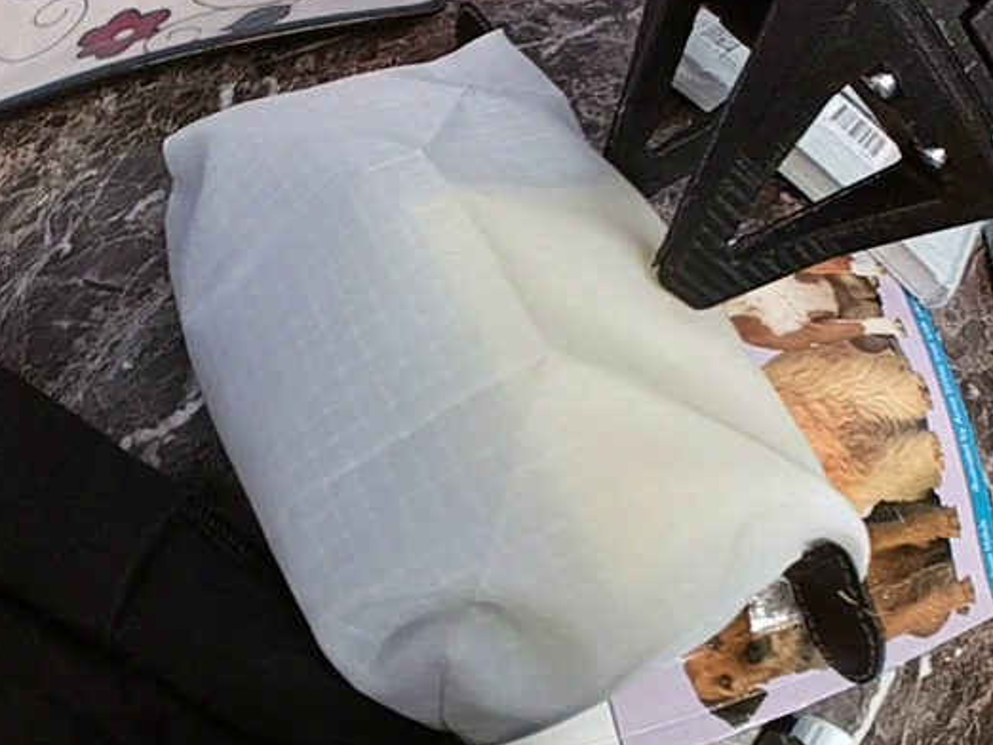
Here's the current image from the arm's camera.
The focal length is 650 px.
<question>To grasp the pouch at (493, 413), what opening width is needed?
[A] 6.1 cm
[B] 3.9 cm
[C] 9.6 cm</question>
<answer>C</answer>
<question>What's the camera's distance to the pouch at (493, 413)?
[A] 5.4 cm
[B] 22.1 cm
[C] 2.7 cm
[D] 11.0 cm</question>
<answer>D</answer>
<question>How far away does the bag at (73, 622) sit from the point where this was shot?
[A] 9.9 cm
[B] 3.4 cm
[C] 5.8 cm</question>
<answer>A</answer>
